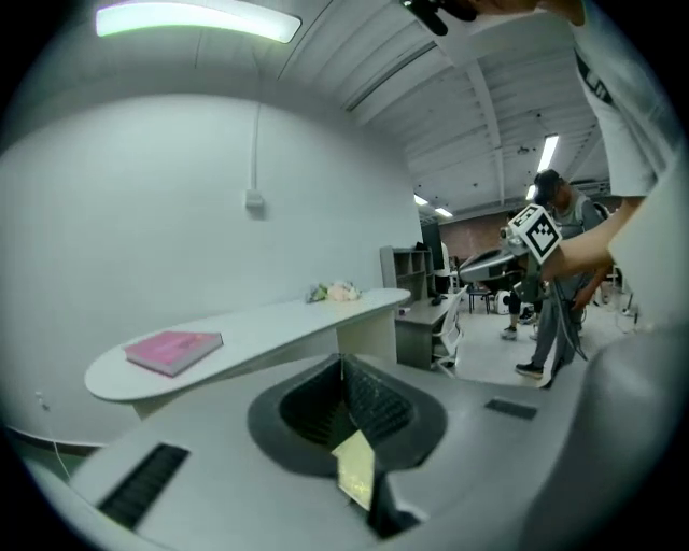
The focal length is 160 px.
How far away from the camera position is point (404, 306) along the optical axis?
1487 millimetres

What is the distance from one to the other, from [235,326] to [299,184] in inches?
34.81

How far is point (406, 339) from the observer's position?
1.250 metres

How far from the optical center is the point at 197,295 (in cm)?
58.9

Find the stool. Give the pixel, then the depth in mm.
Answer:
[481,293], 2516 mm

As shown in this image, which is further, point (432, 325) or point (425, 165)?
point (425, 165)

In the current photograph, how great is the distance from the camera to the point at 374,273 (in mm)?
1313

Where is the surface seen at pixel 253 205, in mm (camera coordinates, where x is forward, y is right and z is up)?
(746, -469, 363)

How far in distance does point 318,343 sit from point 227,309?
1.865ft

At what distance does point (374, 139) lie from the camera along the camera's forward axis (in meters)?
1.464

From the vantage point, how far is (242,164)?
0.715m

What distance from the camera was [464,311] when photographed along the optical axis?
271.2 cm

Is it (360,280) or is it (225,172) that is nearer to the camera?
(225,172)

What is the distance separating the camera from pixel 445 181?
2.886 meters

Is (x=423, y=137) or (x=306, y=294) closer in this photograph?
(x=306, y=294)

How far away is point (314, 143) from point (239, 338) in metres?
1.315

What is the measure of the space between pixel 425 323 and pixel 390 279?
1.476 ft

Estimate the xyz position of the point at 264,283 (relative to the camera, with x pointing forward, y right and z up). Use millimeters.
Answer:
(797, -413, -48)
